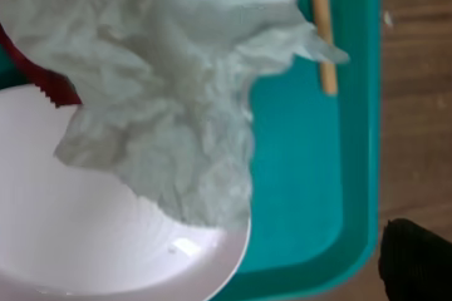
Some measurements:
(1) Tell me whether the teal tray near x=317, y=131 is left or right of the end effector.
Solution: right
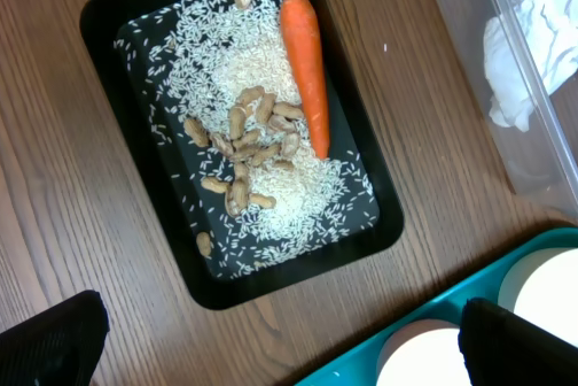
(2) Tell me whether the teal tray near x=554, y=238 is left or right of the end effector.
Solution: right
